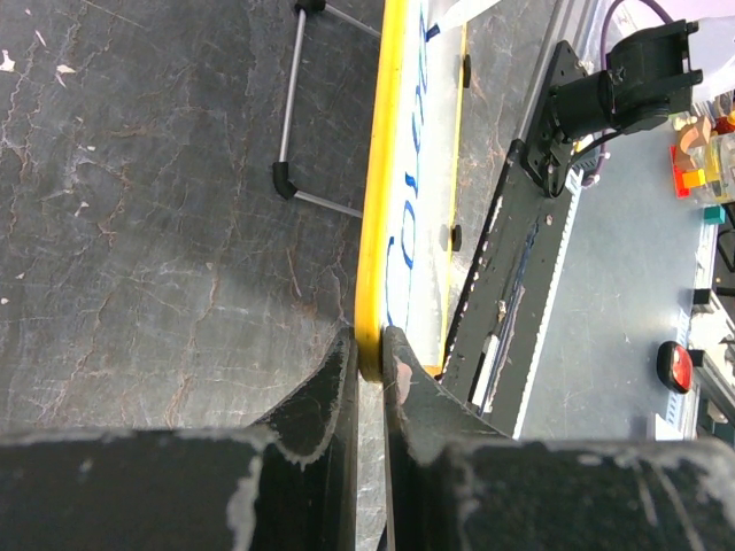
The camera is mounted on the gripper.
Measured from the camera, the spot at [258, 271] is 33 cm away.
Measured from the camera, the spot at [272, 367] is 33 cm away.
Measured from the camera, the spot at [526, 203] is 52 cm away.
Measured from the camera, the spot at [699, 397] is 80 cm away.
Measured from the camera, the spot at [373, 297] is 13 cm away.
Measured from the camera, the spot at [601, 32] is 67 cm away.
